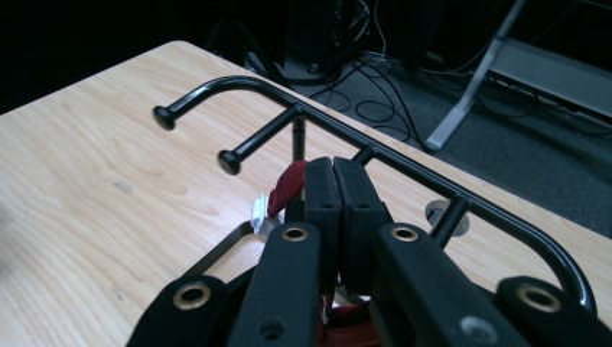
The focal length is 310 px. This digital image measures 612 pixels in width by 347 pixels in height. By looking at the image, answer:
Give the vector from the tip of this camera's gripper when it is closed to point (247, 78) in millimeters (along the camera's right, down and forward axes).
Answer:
(-41, -59, 64)

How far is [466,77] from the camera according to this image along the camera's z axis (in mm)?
1700

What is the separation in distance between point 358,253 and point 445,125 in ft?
4.93

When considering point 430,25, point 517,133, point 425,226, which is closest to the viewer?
point 425,226

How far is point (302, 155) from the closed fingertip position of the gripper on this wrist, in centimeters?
7.9

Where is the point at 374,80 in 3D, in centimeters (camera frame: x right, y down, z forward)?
(37.4, -50.2, 169.4)

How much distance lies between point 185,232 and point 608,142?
1.95 meters

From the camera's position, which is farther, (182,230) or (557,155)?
(557,155)

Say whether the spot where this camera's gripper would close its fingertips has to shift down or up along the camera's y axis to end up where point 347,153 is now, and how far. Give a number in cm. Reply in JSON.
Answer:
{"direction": "up", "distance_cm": 3.2}

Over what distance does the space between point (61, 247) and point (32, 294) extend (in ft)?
0.15

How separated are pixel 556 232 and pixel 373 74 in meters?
1.51

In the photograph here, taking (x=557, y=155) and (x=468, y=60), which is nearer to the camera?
(x=557, y=155)

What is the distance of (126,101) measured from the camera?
17.86 inches

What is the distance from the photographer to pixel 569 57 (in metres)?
1.33

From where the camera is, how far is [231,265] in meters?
0.29

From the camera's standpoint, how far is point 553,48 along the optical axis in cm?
134.0

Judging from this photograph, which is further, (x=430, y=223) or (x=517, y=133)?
(x=517, y=133)

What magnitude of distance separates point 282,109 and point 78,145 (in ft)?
0.88

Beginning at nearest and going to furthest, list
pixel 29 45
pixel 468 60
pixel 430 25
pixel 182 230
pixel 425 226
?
pixel 182 230 → pixel 425 226 → pixel 29 45 → pixel 430 25 → pixel 468 60

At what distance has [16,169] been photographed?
363mm

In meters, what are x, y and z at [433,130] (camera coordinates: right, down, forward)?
(0.595, -0.196, 1.453)

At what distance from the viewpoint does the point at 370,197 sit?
85 mm

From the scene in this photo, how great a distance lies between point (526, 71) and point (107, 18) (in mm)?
1570

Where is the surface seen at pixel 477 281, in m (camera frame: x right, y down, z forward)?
(0.169, 0.106, 0.307)

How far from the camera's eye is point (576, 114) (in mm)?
1585

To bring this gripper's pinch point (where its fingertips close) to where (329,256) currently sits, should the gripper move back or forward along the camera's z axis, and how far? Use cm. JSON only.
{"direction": "back", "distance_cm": 3.0}

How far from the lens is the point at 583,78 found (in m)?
1.22
